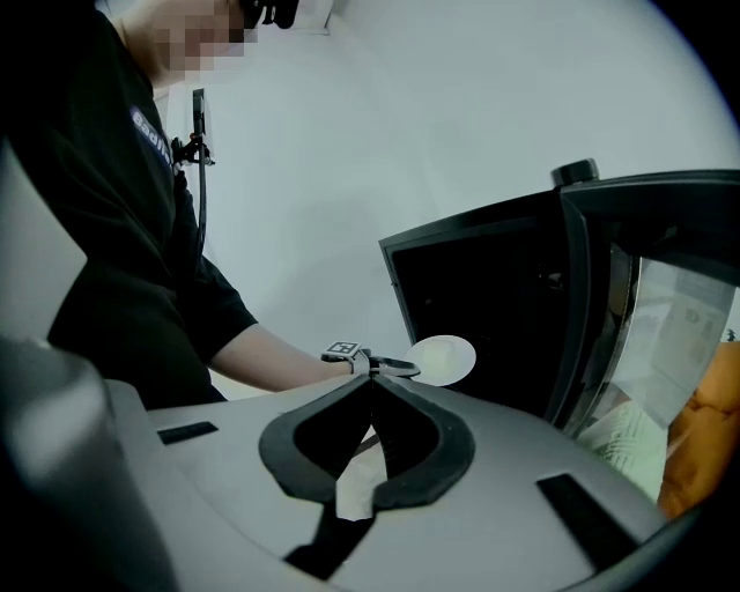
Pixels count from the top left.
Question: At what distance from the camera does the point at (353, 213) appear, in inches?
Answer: I'd estimate 27.3 in.

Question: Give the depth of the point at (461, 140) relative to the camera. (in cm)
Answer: It's 49.5 cm away.

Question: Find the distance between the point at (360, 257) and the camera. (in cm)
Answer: Its depth is about 72.9 cm.

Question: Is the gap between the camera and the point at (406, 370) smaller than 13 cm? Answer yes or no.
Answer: No

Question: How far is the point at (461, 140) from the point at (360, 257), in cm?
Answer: About 62.9 cm, straight-line.

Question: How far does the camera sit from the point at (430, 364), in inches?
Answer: I'd say 13.6 in.

